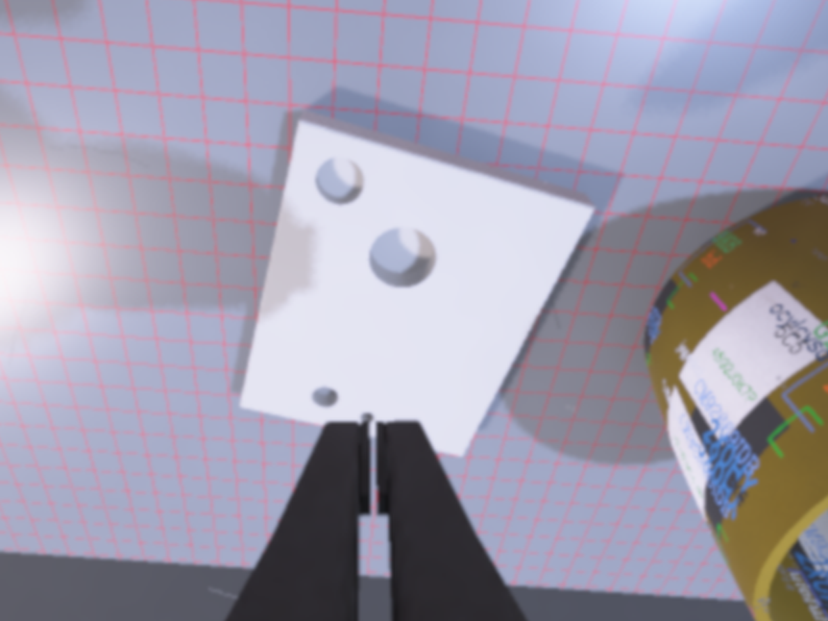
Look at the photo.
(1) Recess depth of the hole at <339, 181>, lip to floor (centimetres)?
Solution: About 0.5 centimetres.
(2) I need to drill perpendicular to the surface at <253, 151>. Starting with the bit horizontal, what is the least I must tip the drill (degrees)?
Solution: About 90 degrees.
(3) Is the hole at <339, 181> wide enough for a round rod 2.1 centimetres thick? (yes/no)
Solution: No.
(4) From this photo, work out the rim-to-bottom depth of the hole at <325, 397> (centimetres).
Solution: About 0.6 centimetres.
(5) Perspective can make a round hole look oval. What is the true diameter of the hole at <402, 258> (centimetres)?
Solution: About 1.8 centimetres.
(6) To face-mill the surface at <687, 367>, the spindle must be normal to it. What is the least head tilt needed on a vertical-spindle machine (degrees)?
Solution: About 85 degrees.
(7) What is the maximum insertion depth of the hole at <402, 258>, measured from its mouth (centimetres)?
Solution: About 0.8 centimetres.
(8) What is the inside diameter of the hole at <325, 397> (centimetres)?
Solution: About 0.8 centimetres.
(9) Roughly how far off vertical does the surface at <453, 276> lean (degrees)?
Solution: About 90 degrees.
